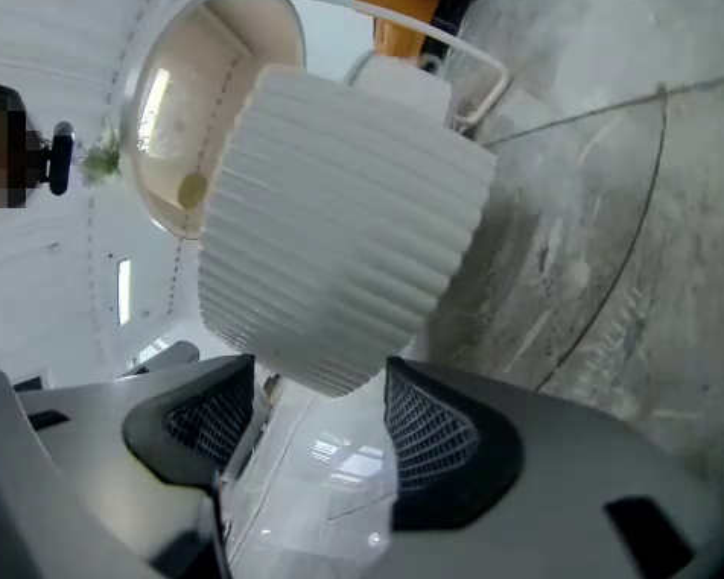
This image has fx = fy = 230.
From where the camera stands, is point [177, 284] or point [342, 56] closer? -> Point [342, 56]
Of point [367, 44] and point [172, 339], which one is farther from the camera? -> Point [172, 339]
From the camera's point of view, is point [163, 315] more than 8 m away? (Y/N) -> N
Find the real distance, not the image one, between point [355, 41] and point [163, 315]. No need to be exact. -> 5.7 m
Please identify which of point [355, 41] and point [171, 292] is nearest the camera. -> Point [355, 41]
